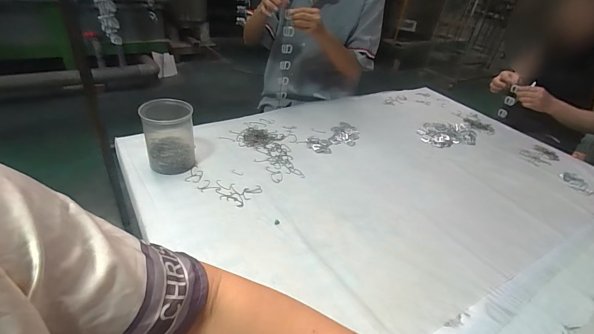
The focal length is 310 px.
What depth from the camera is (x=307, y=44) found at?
1.097 metres

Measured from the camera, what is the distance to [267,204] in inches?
25.45

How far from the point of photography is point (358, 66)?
3.682 feet

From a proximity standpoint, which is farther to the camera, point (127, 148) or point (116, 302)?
point (127, 148)

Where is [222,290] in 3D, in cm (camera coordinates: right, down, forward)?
(-6.9, 11.5, 28.9)

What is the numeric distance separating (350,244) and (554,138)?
1.041 m

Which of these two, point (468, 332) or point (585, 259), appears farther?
point (585, 259)

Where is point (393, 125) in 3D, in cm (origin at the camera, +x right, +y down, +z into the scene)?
(31.4, -13.4, 101.1)

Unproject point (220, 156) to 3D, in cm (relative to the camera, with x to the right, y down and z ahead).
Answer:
(-19.1, -2.5, 77.9)

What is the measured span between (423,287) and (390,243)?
98 mm

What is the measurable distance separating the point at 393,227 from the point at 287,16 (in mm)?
656

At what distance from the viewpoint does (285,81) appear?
3.339 ft

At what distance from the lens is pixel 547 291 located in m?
0.551

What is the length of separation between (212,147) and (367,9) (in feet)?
2.227

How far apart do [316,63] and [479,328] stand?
0.929 m

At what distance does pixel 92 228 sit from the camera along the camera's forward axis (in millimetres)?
210

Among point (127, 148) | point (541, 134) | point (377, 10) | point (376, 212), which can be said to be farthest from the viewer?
point (541, 134)

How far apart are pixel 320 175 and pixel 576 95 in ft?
3.133

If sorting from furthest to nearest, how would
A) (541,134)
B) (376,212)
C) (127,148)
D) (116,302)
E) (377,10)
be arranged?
(541,134)
(377,10)
(127,148)
(376,212)
(116,302)

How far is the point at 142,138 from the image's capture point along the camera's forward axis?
796 mm

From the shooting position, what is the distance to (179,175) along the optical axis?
2.277 feet

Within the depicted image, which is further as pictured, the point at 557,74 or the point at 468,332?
the point at 557,74

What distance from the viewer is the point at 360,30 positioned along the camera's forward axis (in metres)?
1.032
